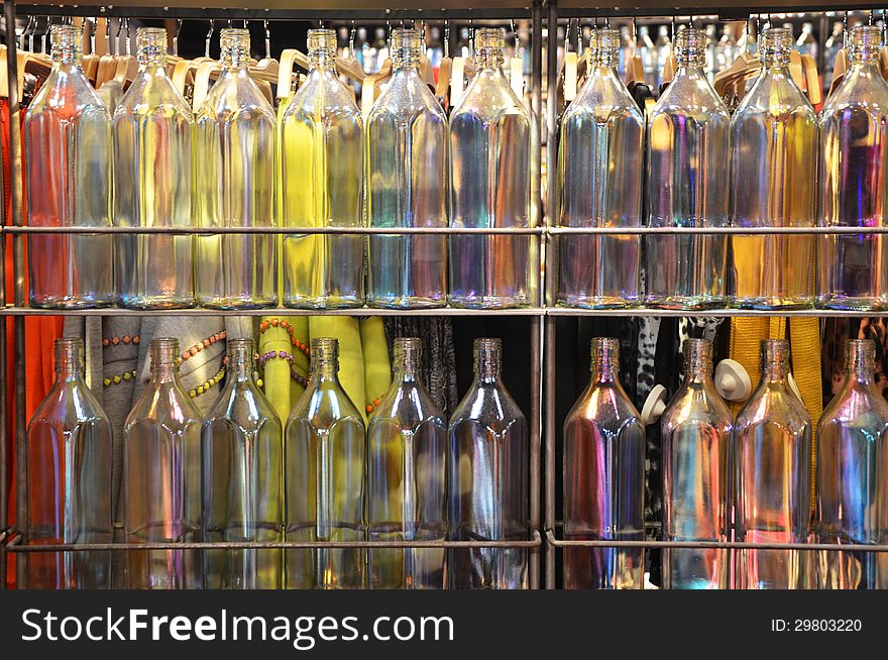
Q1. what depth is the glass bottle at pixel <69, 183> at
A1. 1.45 meters.

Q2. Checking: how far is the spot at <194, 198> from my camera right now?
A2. 1.46 meters.

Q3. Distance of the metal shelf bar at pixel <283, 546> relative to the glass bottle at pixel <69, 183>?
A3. 0.42 meters.

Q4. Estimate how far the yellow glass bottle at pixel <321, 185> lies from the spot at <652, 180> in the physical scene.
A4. 0.33 meters.

